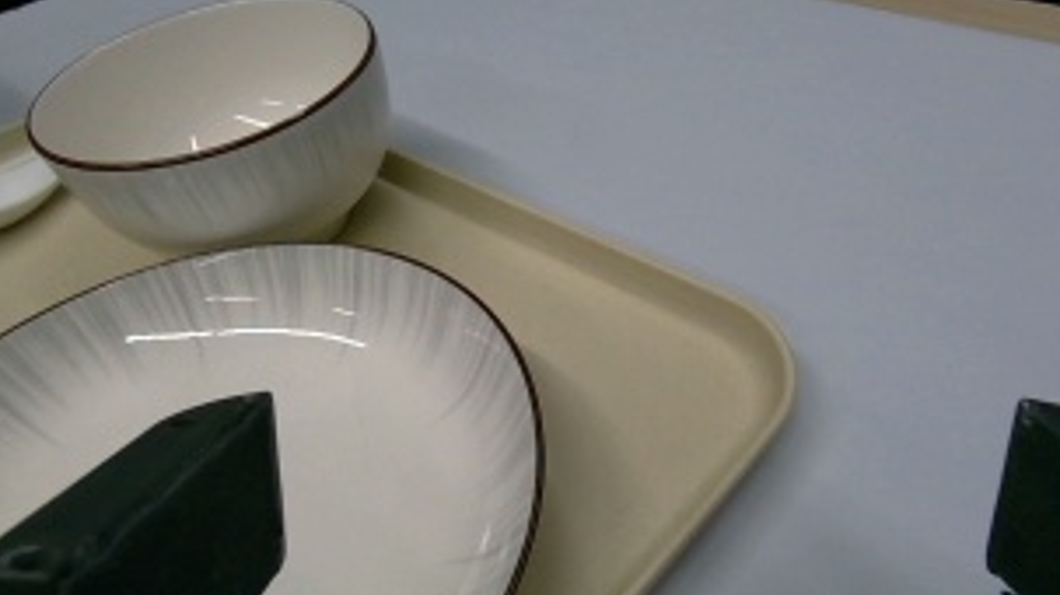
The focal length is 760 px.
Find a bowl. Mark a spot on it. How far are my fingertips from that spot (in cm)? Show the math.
Where the fingertips would meet: pixel (618, 422), depth ≈ 11.2 cm
Bowl: pixel (155, 113), depth ≈ 28.4 cm
Forward = object depth - fingertip depth = 28.4 - 11.2 = 17.2 cm
Right of the fingertips ≈ -16.0 cm
Down from the fingertips ≈ -10.3 cm
Distance = √(forward² + right² + down²) = √(17.2² + (-16.0)² + (-10.3)²) = 25.7 cm
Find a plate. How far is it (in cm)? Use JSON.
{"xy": [330, 323], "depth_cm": 24.8}
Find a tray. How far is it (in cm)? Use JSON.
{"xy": [659, 362], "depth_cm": 22.7}
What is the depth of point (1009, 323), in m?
0.23
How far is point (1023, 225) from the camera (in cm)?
25.7
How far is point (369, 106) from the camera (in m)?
0.25
